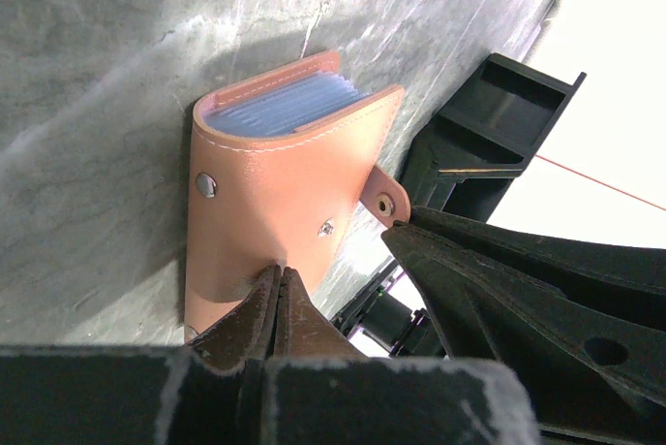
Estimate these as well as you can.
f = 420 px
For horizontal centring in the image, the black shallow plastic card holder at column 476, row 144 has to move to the left.
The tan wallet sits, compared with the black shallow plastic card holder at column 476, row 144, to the left in the photo.
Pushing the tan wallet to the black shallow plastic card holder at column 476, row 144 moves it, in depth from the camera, farther
